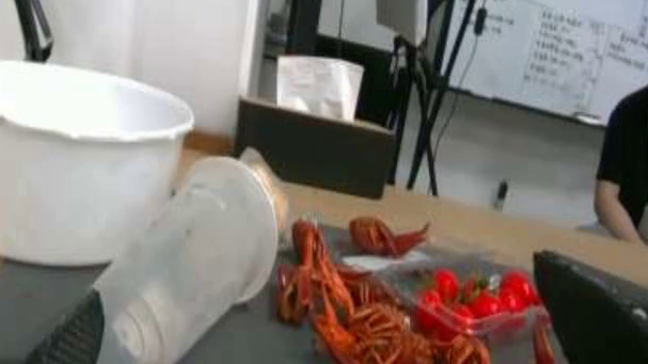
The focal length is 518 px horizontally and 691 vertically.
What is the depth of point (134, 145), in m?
0.39
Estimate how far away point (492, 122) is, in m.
2.82
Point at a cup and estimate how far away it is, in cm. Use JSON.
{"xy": [188, 271], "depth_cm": 32.5}
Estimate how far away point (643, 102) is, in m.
1.91
